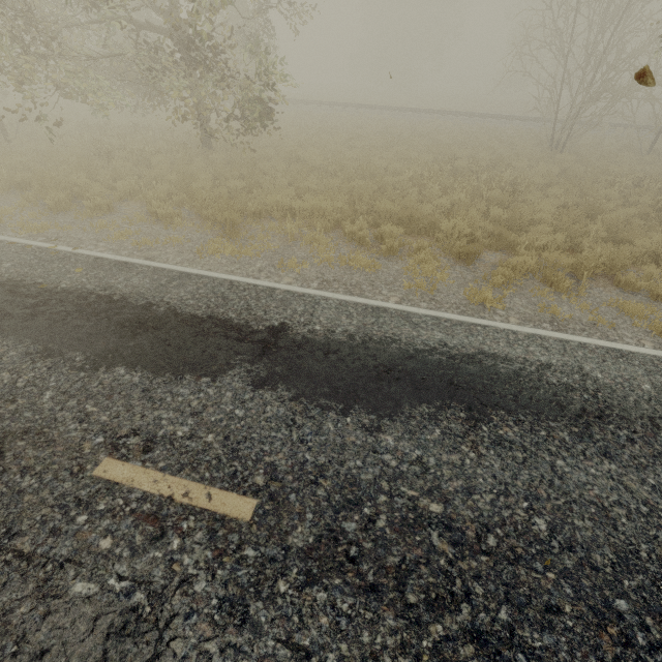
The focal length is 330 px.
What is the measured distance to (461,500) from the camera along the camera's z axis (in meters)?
2.92

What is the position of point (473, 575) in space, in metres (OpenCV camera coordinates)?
(1.07, 1.83, 2.48)

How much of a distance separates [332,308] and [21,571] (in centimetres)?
422

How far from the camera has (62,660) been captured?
205 centimetres

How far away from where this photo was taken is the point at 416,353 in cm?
449

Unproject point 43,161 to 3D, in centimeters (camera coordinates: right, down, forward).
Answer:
(-996, -587, 1148)

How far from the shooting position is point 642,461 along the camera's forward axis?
3.32 m

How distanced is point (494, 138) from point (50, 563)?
79.8ft

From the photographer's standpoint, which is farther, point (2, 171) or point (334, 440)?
point (2, 171)

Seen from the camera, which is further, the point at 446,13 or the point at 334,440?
the point at 446,13

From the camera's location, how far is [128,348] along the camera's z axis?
423 cm

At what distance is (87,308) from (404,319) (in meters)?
4.75

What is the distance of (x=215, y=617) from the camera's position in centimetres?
224

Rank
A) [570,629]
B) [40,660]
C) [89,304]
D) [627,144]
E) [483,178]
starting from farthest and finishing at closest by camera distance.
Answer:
1. [627,144]
2. [483,178]
3. [89,304]
4. [570,629]
5. [40,660]

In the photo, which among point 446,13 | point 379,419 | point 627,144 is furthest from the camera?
point 446,13

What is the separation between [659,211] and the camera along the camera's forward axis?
10242mm

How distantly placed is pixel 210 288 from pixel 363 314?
261 centimetres

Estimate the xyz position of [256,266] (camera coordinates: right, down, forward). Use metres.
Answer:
(-1.50, -1.29, 6.61)

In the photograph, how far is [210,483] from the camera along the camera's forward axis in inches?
115

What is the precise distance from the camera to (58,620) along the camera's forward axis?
7.18 feet

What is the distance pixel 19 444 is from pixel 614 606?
5118 millimetres

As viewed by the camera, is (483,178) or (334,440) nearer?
(334,440)

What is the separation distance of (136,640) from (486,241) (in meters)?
8.74
